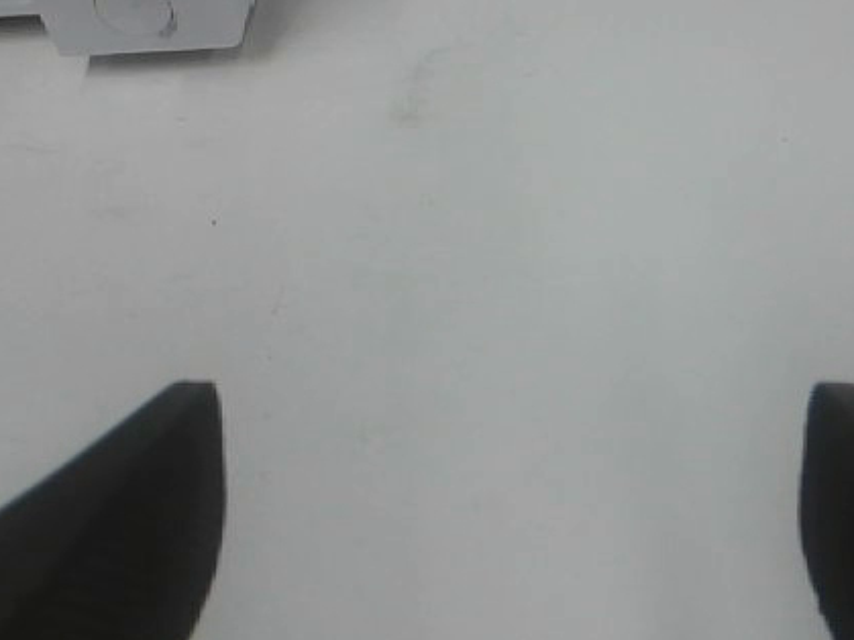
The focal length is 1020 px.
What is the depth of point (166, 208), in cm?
47.0
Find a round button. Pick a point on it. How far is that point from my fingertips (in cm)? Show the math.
Where the fingertips would meet: at (517, 452), depth ≈ 12.0 cm
Round button: at (133, 7), depth ≈ 49.7 cm
Ahead = object depth - fingertip depth = 49.7 - 12.0 = 37.7 cm
Right of the fingertips ≈ -18.6 cm
Down from the fingertips ≈ -11.9 cm
Distance = √(ahead² + right² + down²) = √(37.7² + (-18.6)² + (-11.9)²) = 43.7 cm
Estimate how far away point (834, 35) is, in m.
0.531
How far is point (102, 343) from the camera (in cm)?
42.3
